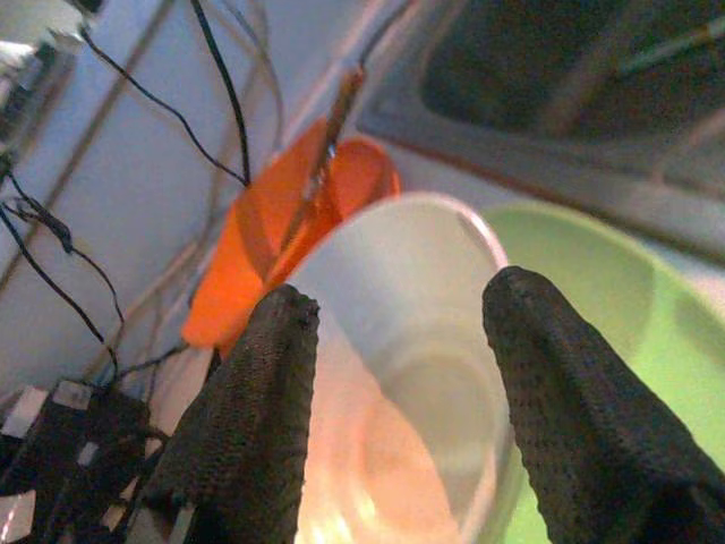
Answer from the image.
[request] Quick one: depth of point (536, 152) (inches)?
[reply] It's 10.2 inches away.
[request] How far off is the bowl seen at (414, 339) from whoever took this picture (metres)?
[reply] Approximately 0.204 metres.
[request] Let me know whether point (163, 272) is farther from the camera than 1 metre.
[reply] No.
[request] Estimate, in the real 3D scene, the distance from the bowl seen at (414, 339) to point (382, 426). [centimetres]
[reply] Approximately 4.2 centimetres.
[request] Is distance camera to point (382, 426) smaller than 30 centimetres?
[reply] Yes.
